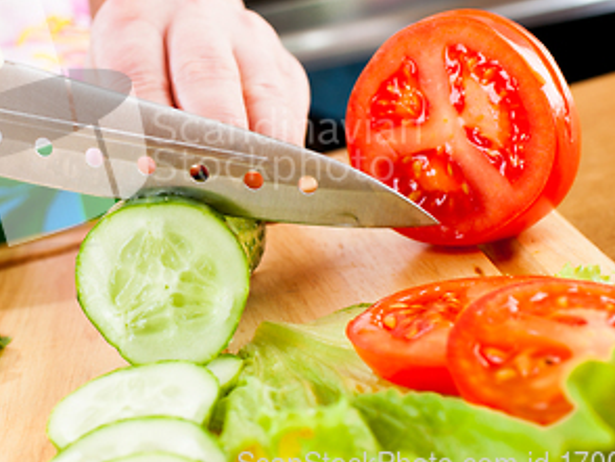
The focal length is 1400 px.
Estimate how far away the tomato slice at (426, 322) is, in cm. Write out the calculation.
Edges: (346, 334), (539, 277)
True size ≈ 5.3 cm
Size in the image = √((539 - 346)² + (334 - 277)²) = 201 px
Depth = focal length × true size / size in the image = 1400 × 5.3 / 201 = 36.9 cm
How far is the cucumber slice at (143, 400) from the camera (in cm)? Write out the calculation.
Edges: (48, 417), (219, 387)
True size ≈ 4.5 cm
Size in the image = √((219 - 48)² + (417 - 387)²) = 174 px
Depth = focal length × true size / size in the image = 1400 × 4.5 / 174 = 36.2 cm
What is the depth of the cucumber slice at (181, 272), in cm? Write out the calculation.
Edges: (75, 259), (260, 259)
True size ≈ 5.3 cm
Size in the image = 260 - 75 = 185 px
Depth = focal length × true size / size in the image = 1400 × 5.3 / 185 = 40.1 cm
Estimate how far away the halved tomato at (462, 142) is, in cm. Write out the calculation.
Edges: (469, 8), (468, 246)
True size ≈ 7.3 cm
Size in the image = √((469 - 468)² + (246 - 8)²) = 238 px
Depth = focal length × true size / size in the image = 1400 × 7.3 / 238 = 42.9 cm
